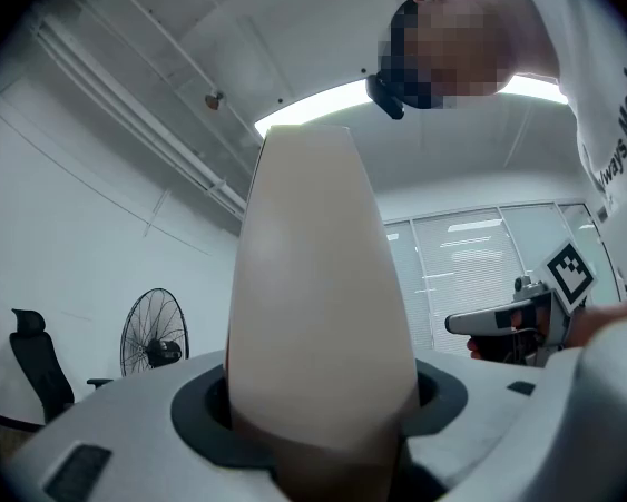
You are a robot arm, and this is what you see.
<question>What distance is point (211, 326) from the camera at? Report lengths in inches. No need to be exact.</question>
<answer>Approx. 76 in</answer>
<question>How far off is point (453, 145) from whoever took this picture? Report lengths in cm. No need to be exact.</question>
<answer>Approx. 193 cm</answer>
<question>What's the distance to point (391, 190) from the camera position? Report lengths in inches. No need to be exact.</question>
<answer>Approx. 82 in</answer>
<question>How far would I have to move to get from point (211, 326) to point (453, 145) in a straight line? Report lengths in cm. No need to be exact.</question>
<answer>Approx. 446 cm</answer>
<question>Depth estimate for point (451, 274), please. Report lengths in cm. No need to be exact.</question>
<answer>Approx. 137 cm</answer>
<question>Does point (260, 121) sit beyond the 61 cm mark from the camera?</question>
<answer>Yep</answer>
